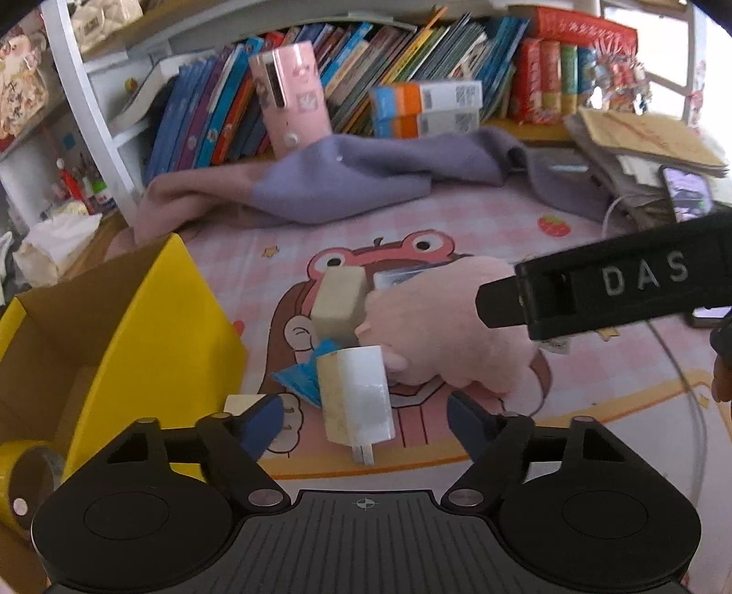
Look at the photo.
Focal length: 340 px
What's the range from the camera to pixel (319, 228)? ~37.1 cm
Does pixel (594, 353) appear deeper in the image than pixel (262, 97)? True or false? False
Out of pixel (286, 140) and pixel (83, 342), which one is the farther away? Pixel (286, 140)
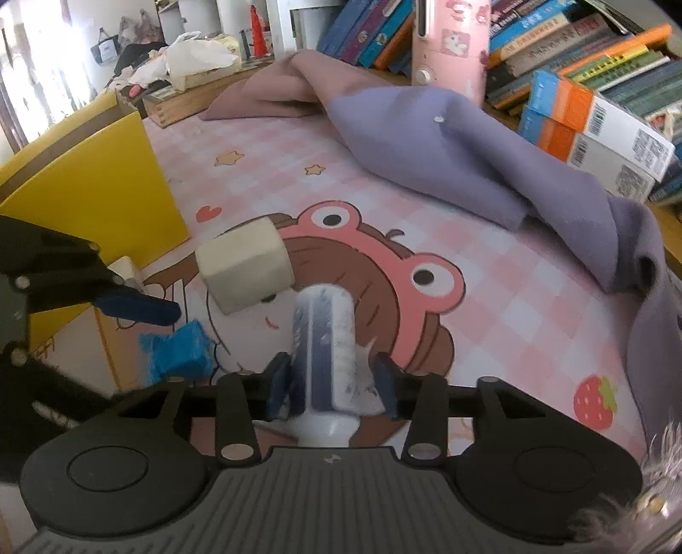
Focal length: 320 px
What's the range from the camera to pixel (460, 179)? ~22.9 cm
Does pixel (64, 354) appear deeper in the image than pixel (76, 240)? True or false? True
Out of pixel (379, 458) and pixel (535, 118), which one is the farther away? Pixel (535, 118)
